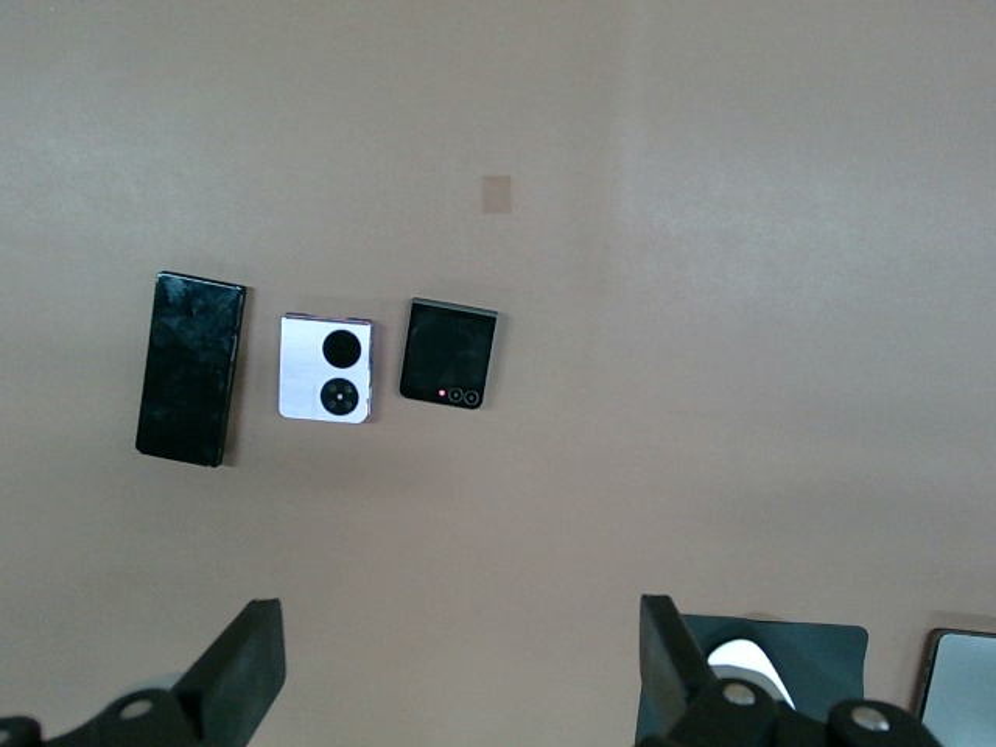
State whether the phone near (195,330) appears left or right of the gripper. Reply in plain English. In the photo, the phone near (195,330) is found to the left of the gripper.
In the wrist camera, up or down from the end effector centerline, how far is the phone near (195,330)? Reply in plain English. The tool-frame vertical offset from the gripper line to the phone near (195,330) comes out to 7.4 centimeters up.
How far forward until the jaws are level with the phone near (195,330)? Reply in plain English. The along-axis distance from the fingertips to the phone near (195,330) works out to 33.7 centimeters.
